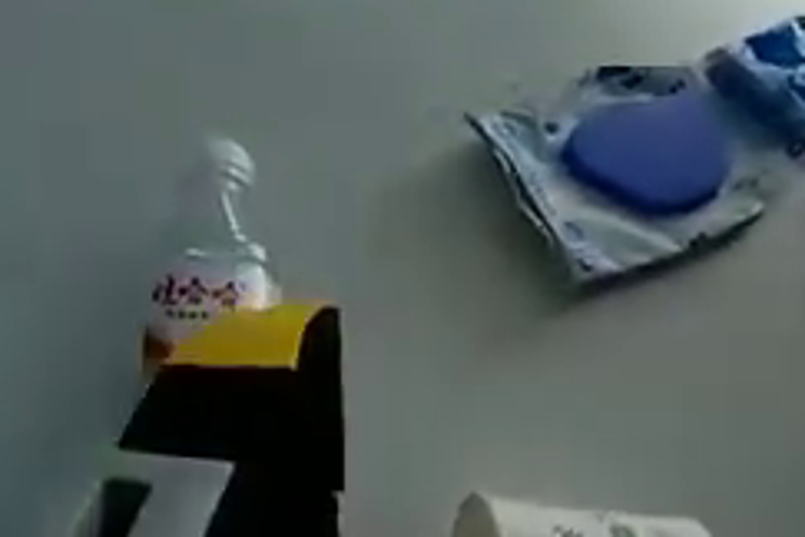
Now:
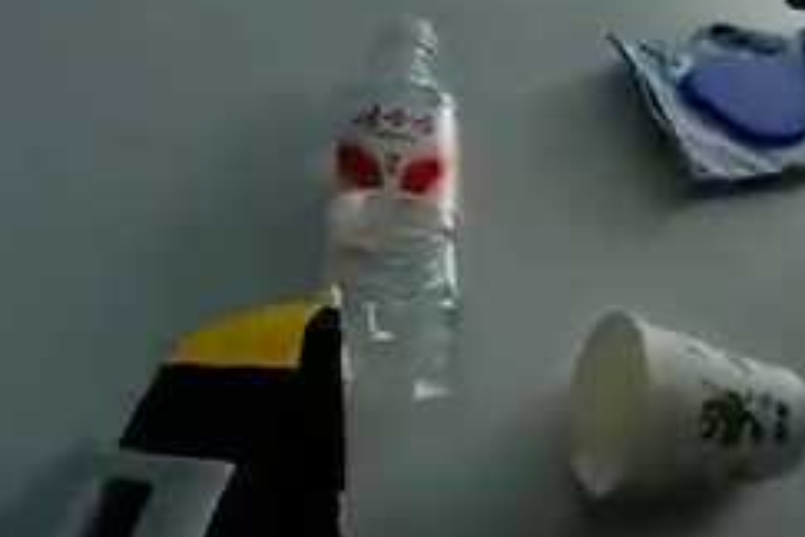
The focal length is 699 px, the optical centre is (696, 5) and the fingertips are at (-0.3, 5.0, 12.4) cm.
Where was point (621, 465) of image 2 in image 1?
out of view
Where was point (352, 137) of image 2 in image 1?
[151, 318]
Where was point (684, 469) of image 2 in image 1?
out of view
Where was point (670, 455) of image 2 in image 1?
out of view
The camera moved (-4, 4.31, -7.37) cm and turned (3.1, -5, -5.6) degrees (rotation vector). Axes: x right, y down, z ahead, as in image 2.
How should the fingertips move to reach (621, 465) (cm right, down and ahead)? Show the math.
Same point in image 1: out of view, so can't triangulate
Depth ≈ 20.0 cm
Right of the camera ≈ -2.6 cm
Down from the camera ≈ 15.7 cm
Offset = (right, down, depth) - fingertips = (-2.6, 15.7, 20.0) - (-0.3, 5.0, 12.4) = (-2.3, 10.7, 7.6) cm
Is that point where the fingertips would close? no
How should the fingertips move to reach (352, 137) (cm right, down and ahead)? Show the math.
Same point in image 1: (151, 318)
Lens distortion: too large to triangulate
Depth ≈ 24.2 cm
Right of the camera ≈ -13.2 cm
Down from the camera ≈ 5.1 cm
Offset = (right, down, depth) - fingertips = (-13.2, 5.1, 24.2) - (-0.3, 5.0, 12.4) = (-12.9, 0.1, 11.8) cm
Is that point where the fingertips would close? no
